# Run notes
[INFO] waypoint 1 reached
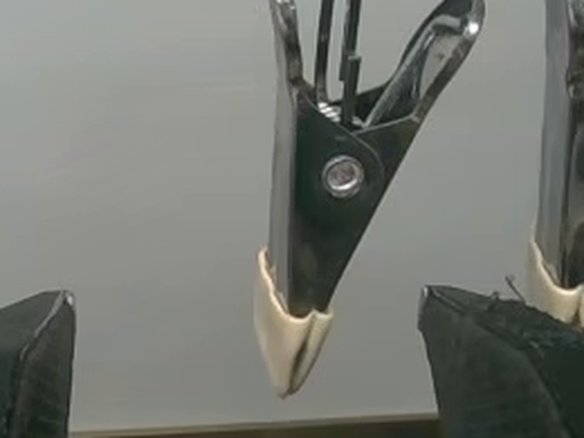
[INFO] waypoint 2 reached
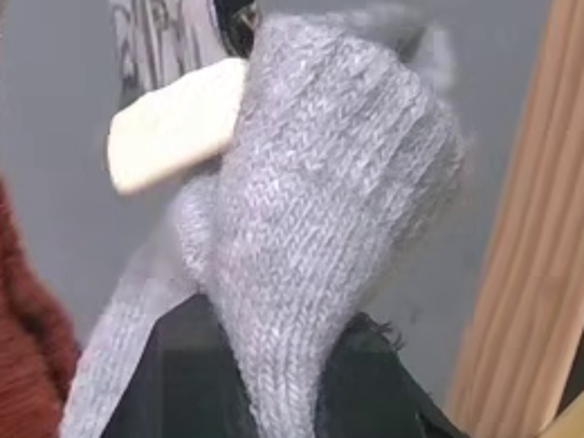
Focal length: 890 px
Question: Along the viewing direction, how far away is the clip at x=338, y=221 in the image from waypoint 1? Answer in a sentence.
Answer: The camera is 0.174 m from the clip at x=338, y=221 in the image from waypoint 1.

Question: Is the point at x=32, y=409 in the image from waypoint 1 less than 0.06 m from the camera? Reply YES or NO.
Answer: NO

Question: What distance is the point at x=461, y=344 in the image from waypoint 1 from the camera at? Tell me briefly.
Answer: Roughly 0.097 m.

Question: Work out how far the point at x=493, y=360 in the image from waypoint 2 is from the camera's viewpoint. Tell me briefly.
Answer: Maybe 0.399 m.

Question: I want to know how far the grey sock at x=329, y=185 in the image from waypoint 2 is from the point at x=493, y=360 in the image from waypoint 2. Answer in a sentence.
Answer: The distance is about 0.336 m.

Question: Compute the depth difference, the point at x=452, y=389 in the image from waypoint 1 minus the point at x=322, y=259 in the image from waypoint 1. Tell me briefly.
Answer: Something like -0.077 m.

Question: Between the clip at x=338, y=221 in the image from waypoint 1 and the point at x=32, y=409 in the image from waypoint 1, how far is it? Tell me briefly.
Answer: Around 0.105 m, point to point.

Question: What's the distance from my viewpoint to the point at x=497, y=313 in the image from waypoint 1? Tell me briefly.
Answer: Maybe 0.095 m.

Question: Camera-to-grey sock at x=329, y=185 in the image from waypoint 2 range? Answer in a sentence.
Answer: It's 0.080 m away.

